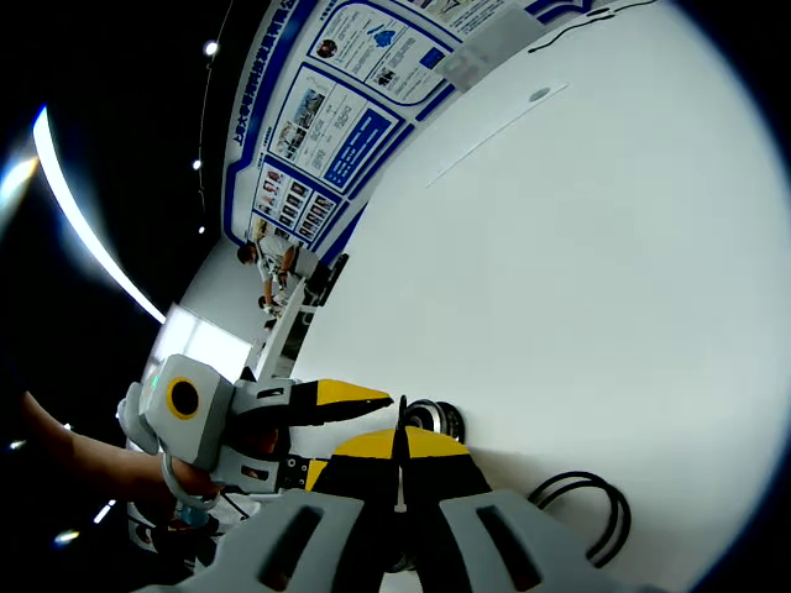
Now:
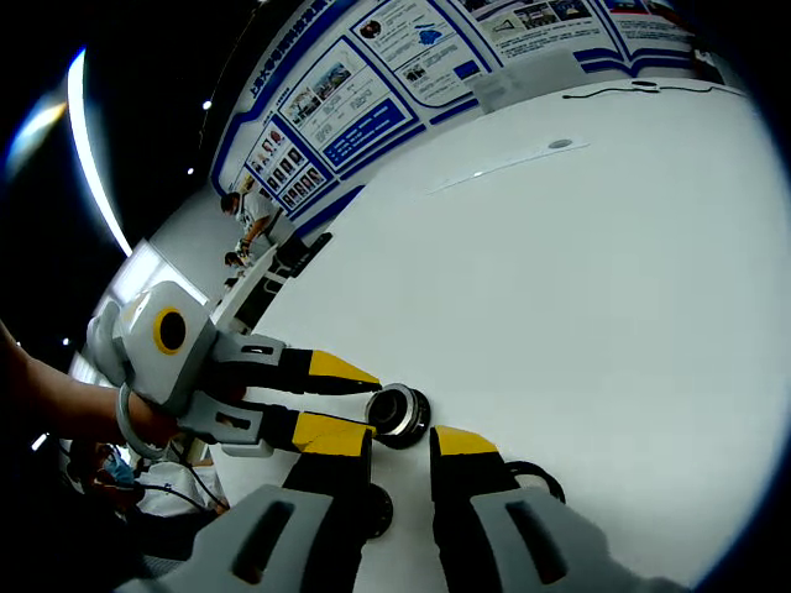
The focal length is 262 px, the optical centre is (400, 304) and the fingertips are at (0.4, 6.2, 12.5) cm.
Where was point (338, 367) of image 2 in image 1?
[345, 391]
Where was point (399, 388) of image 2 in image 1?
[423, 405]
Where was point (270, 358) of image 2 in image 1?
[281, 398]
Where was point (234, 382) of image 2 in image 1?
[257, 428]
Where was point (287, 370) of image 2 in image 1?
[298, 405]
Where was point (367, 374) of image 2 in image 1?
[377, 391]
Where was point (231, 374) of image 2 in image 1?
[254, 421]
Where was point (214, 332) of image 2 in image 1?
[231, 388]
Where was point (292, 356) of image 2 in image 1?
[301, 391]
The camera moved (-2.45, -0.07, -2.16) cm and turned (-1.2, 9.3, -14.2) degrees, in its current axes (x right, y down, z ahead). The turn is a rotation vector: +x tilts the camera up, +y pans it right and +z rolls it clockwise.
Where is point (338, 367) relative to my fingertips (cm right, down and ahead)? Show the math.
In image 1: (345, 391)
Lens distortion: small
Without the rotation = (345, 391) rotated by (1.2, -9.3, 14.2) degrees = (279, 367)
Disparity in x = 279 - 338 = -59 px
Pixels from centre = 279 - 400 = -121 px
Depth = (focal length · move right - pixels from centre · move ahead) / disparity = (262 · (-2.45) - (-121) · (-2.16)) / (-59) = (-641.9 - 261.36) / (-59) = -903.26 / (-59) = 15.3 cm
Right of the camera ≈ -3.8 cm
Down from the camera ≈ 3.8 cm
Offset = (right, down, depth) - fingertips = (-3.8, 3.8, 15.3) - (0.4, 6.2, 12.5) = (-4.2, -2.4, 2.8) cm
Between the fingers? no
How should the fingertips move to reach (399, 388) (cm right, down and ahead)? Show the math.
In image 1: (423, 405)
Lens distortion: small
Without the rotation = (423, 405) rotated by (1.2, -9.3, 14.2) degrees = (356, 397)
Disparity in x = 356 - 399 = -43 px
Pixels from centre = 356 - 400 = -44 px
Depth = (focal length · move right - pixels from centre · move ahead) / disparity = (262 · (-2.45) - (-44) · (-2.16)) / (-43) = (-641.9 - 95.04) / (-43) = -736.94 / (-43) = 17.1 cm
Right of the camera ≈ 0.0 cm
Down from the camera ≈ 5.7 cm
Offset = (right, down, depth) - fingertips = (0.0, 5.7, 17.1) - (0.4, 6.2, 12.5) = (-0.4, -0.5, 4.6) cm
Between the fingers? no
